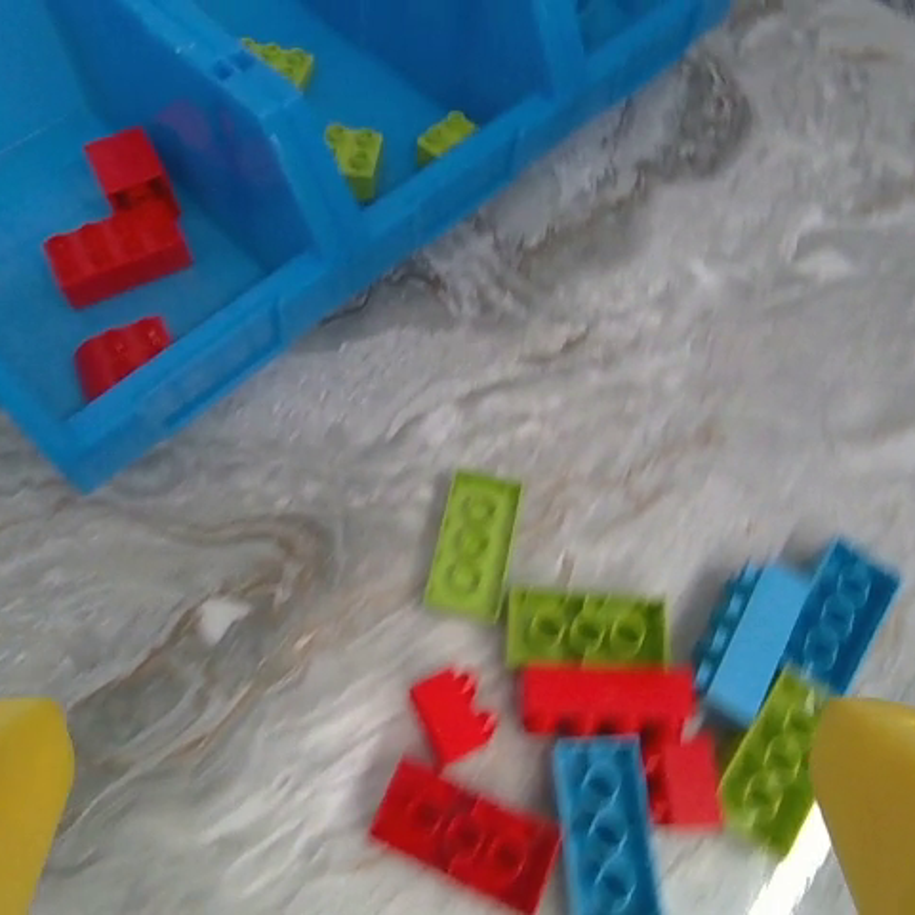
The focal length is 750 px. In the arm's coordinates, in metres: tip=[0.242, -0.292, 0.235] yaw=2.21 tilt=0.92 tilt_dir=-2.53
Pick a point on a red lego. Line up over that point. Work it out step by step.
Red lego: pixel (496, 849)
Spot straight below the gripper: (417, 804)
Offset right in the image ~ 0.028 m
Offset up in the image ~ -0.014 m
Image right, in the arm's axes = (cos(yaw), sin(yaw)) = (cos(2.21), sin(2.21)) = (-0.597, 0.803)
Image up, in the arm's axes = (-sin(yaw), cos(yaw)) = (-0.803, -0.597)
Move = offset right * image right + offset up * image up = 0.028 * (-0.597, 0.803) + (-0.014) * (-0.803, -0.597) = (-0.005, 0.031) m
Target = tip + move = (0.242, -0.292) + (-0.005, 0.031) = (0.237, -0.261) m
Length of the move = sqrt((-0.005)**2 + 0.031**2) = 0.031 m
Lined up before the move (within 0.02 m)? 0.031 >= 0.02, so no
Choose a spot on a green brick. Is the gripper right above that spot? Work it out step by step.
Green brick: pixel (469, 563)
Spot straight below the gripper: (417, 804)
Offset right in the image ~ 0.020 m
Offset up in the image ~ 0.094 m
Image right, in the arm's axes = (cos(yaw), sin(yaw)) = (cos(2.21), sin(2.21)) = (-0.597, 0.803)
Image up, in the arm's axes = (-sin(yaw), cos(yaw)) = (-0.803, -0.597)
Move = offset right * image right + offset up * image up = 0.020 * (-0.597, 0.803) + 0.094 * (-0.803, -0.597) = (-0.087, -0.040) m
Target = tip + move = (0.242, -0.292) + (-0.087, -0.040) = (0.155, -0.332) m
Length of the move = sqrt((-0.087)**2 + (-0.040)**2) = 0.096 m
Lined up (within 0.02 m)? 0.096 >= 0.02, so no
